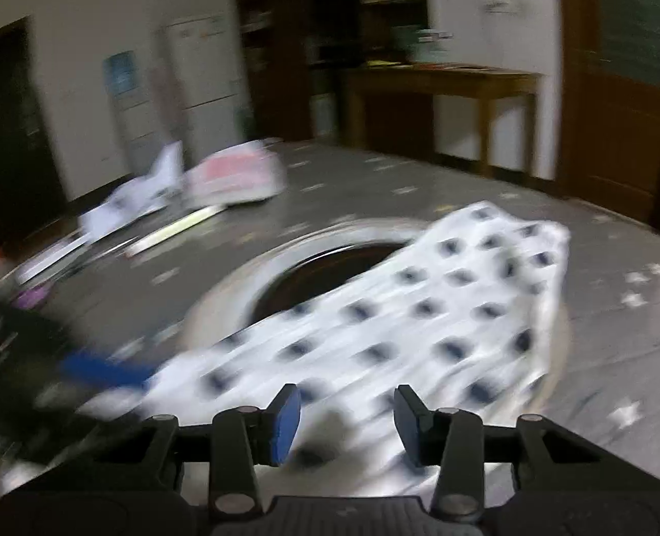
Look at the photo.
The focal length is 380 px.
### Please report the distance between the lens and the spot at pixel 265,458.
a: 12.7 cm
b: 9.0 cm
b

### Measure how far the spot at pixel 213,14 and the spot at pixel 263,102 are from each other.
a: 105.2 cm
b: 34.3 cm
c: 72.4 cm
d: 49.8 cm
a

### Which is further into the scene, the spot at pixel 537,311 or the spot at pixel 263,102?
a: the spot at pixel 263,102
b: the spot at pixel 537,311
a

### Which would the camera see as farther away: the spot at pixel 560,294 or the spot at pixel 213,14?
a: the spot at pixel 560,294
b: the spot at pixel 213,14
b

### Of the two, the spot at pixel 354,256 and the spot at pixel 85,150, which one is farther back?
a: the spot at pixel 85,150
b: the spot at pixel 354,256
a

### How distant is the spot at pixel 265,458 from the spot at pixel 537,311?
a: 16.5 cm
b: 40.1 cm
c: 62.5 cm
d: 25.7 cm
d

